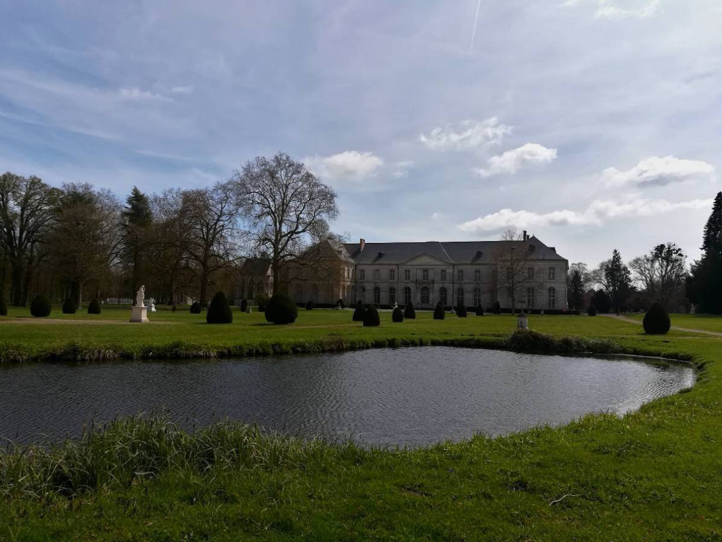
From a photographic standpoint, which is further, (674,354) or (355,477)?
(674,354)

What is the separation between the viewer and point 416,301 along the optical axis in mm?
68609

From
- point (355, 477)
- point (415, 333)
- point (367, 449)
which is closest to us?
point (355, 477)

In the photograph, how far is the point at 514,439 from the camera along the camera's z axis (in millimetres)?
5707

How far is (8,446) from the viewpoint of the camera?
18.5 ft

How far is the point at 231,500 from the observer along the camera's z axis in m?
3.80

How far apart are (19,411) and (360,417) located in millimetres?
5141

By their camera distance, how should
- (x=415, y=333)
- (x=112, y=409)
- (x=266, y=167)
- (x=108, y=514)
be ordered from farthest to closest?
(x=266, y=167) > (x=415, y=333) > (x=112, y=409) > (x=108, y=514)

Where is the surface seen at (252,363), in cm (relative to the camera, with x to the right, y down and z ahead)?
(-296, 252, 1326)

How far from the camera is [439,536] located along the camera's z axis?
3.19 meters

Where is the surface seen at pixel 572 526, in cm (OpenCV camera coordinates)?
(146, 176, 333)

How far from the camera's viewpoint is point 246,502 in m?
3.73

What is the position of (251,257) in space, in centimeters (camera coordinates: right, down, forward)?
(-862, -102, 3802)

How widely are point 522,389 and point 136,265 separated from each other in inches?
1505

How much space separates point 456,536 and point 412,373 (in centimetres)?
875

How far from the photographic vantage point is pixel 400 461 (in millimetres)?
4827

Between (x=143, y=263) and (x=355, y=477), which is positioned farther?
(x=143, y=263)

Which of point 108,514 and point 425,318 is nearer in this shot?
point 108,514

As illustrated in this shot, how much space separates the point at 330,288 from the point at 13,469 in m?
57.3

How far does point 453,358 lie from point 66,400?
1073 centimetres

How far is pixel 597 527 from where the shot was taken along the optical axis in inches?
131

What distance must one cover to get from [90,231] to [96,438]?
119 feet

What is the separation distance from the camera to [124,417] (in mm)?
7006
